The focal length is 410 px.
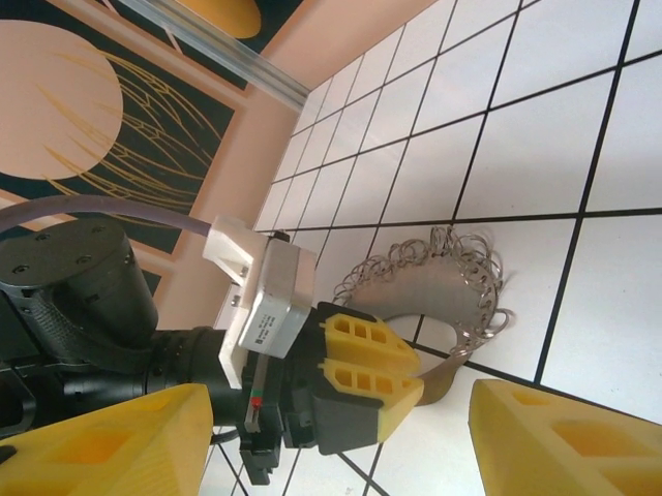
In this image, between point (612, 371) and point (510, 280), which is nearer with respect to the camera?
point (612, 371)

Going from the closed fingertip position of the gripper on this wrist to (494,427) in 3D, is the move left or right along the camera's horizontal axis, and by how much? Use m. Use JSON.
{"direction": "right", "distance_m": 0.030}

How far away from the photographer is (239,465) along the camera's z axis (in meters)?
0.454

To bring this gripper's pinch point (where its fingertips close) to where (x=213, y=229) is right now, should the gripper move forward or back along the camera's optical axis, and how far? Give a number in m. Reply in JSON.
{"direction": "forward", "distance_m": 0.105}

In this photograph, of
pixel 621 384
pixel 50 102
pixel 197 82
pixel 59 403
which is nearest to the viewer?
pixel 621 384

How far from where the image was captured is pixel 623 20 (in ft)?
0.850

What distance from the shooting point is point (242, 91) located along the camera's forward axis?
0.808 meters

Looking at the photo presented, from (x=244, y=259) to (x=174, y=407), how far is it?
12.1 centimetres

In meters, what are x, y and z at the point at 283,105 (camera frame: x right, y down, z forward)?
(-0.097, -0.304, 0.848)

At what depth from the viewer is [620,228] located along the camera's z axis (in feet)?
0.692

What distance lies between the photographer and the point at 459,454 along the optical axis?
237mm

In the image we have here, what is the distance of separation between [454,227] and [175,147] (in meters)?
0.607

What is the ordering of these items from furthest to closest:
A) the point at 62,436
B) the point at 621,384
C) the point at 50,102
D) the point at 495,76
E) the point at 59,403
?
the point at 50,102
the point at 495,76
the point at 59,403
the point at 621,384
the point at 62,436

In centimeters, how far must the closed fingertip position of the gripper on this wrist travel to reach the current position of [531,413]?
4.0

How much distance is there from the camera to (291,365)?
0.217 meters

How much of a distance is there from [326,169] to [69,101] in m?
0.459

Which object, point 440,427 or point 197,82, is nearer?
point 440,427

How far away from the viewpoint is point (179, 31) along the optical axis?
739 millimetres

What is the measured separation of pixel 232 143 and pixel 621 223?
0.710 meters

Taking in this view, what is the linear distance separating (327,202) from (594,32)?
1.073 feet

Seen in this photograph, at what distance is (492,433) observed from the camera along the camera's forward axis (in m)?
0.081

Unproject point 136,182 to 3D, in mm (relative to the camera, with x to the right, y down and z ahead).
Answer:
(-346, -124, 723)

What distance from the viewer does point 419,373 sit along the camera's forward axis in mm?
286

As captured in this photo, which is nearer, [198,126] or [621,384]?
[621,384]

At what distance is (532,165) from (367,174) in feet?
0.718

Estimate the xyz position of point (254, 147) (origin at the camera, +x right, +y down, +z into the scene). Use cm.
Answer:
(-15.2, -21.1, 81.9)

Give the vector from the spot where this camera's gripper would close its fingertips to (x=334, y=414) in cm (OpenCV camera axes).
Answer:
(0.0, 5.0, 11.7)
